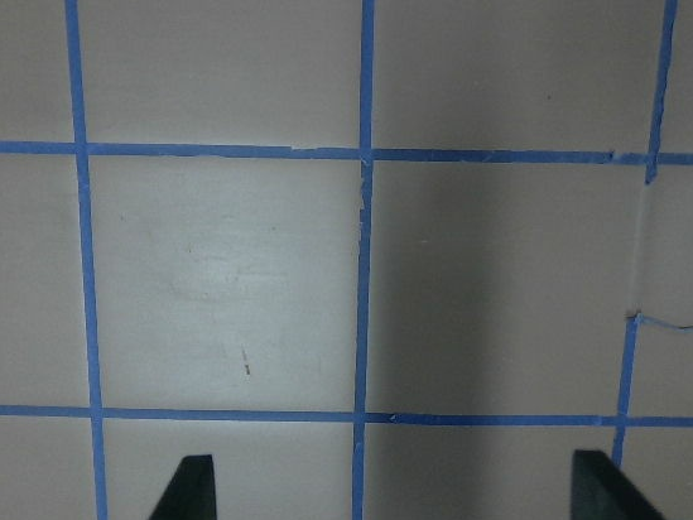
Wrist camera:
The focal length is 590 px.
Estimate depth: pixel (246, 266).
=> approximately 51.2 cm
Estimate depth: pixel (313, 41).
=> approximately 47.5 cm
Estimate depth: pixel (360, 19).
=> approximately 47.2 cm
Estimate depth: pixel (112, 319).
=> approximately 52.0 cm
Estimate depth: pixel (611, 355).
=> approximately 53.0 cm
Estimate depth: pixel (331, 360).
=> approximately 52.9 cm
